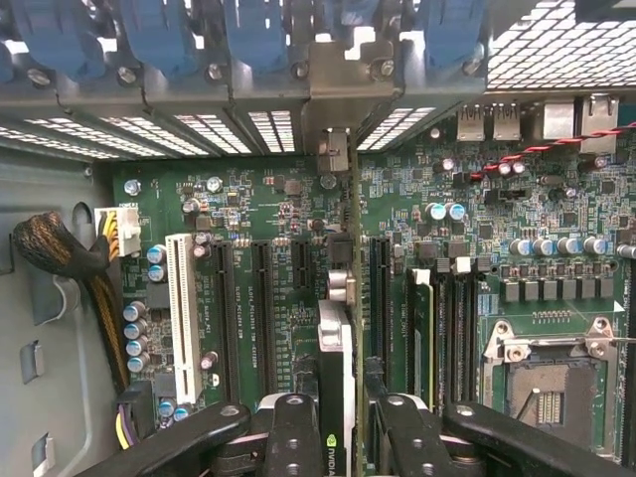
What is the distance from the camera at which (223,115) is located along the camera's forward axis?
0.108m

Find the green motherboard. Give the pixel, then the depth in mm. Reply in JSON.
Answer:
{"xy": [249, 209], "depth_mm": 203}

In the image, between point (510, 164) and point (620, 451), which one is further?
point (620, 451)

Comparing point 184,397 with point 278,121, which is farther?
point 184,397

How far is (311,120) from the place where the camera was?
0.394 feet

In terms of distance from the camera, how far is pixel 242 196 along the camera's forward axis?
20.2cm

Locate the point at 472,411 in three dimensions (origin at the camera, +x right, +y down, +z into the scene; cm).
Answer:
(4.1, 4.4, 10.1)

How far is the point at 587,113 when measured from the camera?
0.175 metres

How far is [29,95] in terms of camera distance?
3.58 inches

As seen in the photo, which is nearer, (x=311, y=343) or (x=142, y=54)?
(x=142, y=54)

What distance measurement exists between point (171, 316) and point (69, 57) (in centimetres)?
13.9

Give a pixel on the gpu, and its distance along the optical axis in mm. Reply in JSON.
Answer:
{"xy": [337, 378], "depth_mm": 133}

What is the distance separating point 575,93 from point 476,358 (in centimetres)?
13.8

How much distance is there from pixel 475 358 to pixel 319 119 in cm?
16.0

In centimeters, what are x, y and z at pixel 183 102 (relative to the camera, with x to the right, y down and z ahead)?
(-3.3, -3.4, 9.5)

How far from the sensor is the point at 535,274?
0.211m

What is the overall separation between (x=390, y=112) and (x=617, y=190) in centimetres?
17.1

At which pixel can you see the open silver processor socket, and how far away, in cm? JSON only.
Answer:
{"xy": [547, 382], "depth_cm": 21.5}

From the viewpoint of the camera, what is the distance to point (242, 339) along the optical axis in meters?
0.209

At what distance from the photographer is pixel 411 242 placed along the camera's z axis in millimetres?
207
